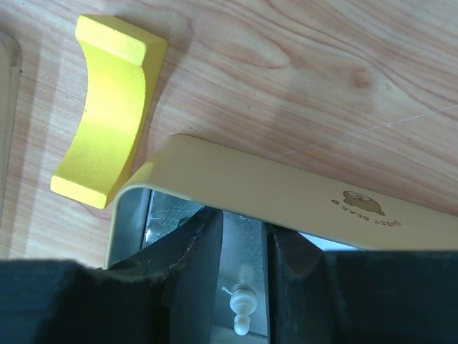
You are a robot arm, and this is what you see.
remaining gripper advance to the yellow curved block at (124, 50): 1.9 cm
the yellow curved block at (124, 50) left/right from fingers: 3.9 cm left
